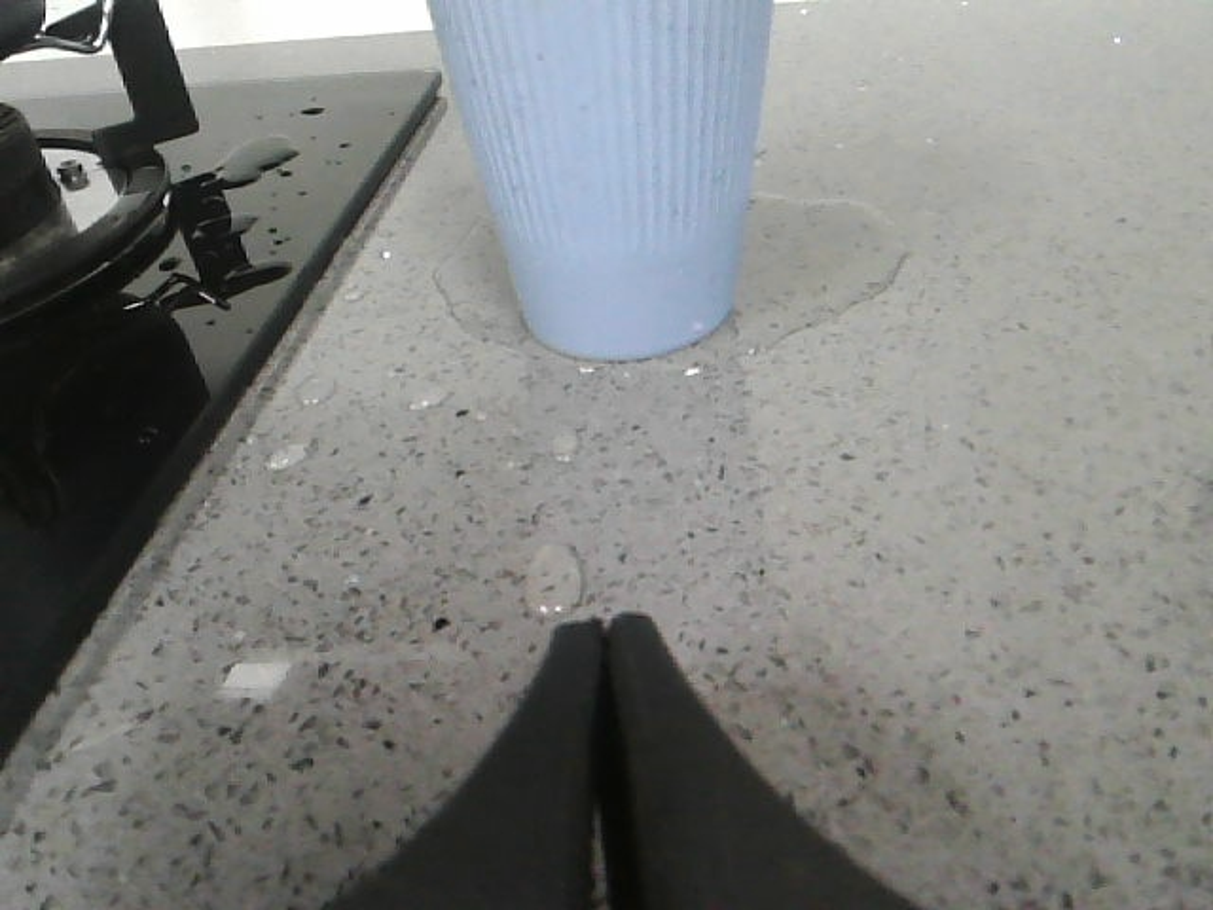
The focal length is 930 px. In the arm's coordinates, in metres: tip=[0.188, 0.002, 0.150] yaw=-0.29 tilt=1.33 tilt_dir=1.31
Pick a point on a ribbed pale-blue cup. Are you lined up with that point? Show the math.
Ribbed pale-blue cup: pixel (607, 171)
Spot straight below the gripper: (644, 823)
Offset right in the picture ~ 0.004 m
Offset up in the picture ~ 0.110 m
Picture right, in the arm's axes = (cos(yaw), sin(yaw)) = (cos(-0.29), sin(-0.29)) = (0.958, -0.286)
Picture up, in the arm's axes = (-sin(yaw), cos(yaw)) = (0.286, 0.958)
Move = offset right * picture right + offset up * picture up = 0.004 * (0.958, -0.286) + 0.110 * (0.286, 0.958) = (0.035, 0.104) m
Goal = tip + move = (0.188, 0.002) + (0.035, 0.104) = (0.223, 0.106) m
Length of the move = sqrt(0.035**2 + 0.104**2) = 0.110 m
Lined up (within 0.02 m)? 0.110 >= 0.02, so no
